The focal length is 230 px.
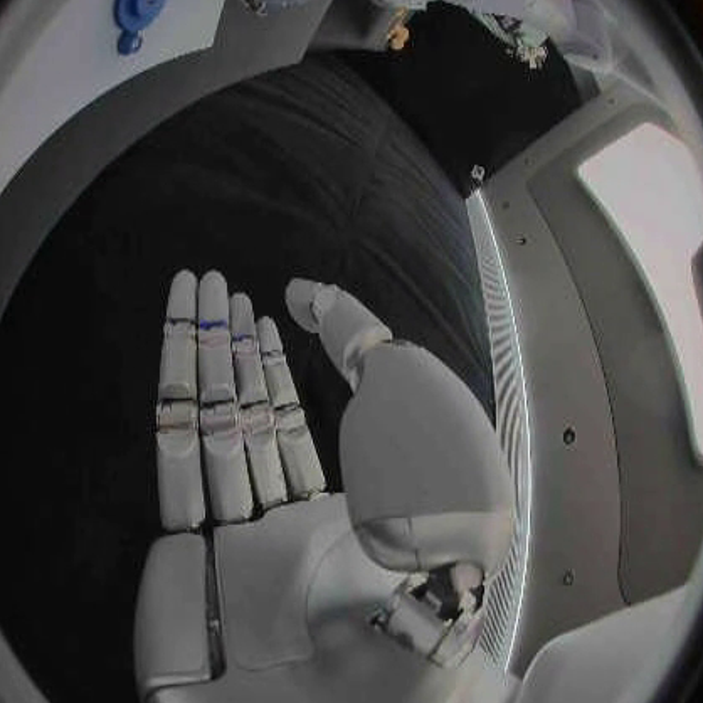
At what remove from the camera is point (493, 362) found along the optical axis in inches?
67.54

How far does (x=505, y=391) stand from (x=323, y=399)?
176.1cm

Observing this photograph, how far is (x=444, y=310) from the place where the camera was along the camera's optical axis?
4.292 feet

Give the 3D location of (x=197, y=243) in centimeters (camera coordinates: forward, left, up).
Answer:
(46.9, 38.2, 22.7)

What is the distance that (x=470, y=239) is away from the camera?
2.122 metres

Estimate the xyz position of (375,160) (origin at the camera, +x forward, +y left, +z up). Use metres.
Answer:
(1.128, -0.155, 0.863)

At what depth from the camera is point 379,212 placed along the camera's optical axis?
3.364ft

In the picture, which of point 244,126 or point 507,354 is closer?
point 244,126

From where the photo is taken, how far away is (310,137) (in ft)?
2.666

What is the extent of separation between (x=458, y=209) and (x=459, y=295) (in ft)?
3.571

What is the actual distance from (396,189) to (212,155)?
3.280ft

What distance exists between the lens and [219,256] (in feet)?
1.656

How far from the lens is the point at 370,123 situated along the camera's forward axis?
3.989 feet

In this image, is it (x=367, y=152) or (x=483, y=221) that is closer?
(x=367, y=152)

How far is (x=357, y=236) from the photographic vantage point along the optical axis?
88.2cm

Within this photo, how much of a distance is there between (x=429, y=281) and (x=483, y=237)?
166.8 cm

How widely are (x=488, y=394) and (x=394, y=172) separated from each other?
145.5 centimetres

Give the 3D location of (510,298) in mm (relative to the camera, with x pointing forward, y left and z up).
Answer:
(2073, -1674, 456)

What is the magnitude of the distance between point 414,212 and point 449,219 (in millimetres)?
713

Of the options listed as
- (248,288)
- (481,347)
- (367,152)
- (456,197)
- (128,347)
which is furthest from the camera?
(456,197)

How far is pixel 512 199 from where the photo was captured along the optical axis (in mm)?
2182

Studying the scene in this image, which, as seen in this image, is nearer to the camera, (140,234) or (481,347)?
(140,234)

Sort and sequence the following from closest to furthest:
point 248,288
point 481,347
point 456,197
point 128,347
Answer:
point 128,347
point 248,288
point 481,347
point 456,197
